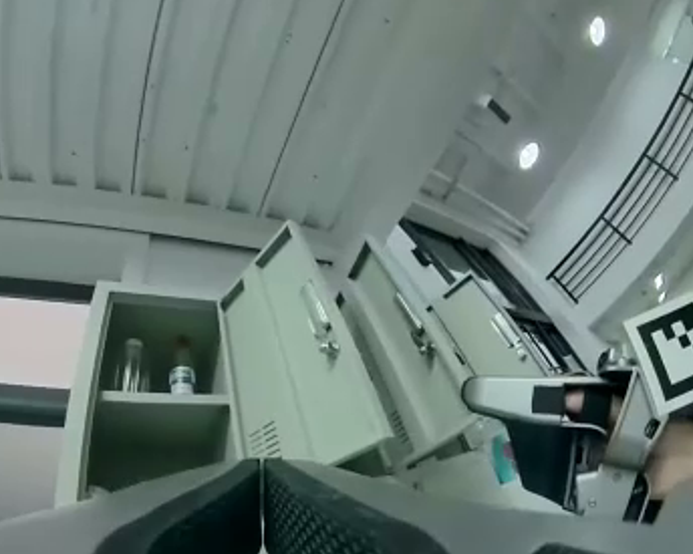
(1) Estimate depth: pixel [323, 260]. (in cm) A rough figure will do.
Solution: Approx. 201 cm.
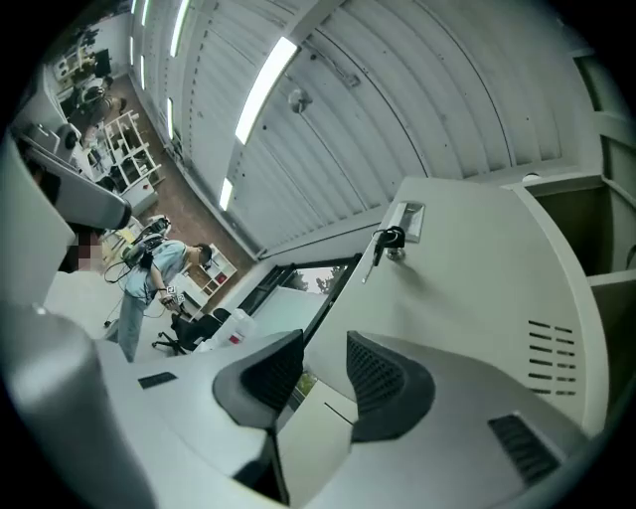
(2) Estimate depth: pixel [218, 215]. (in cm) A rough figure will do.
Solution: Approx. 418 cm.
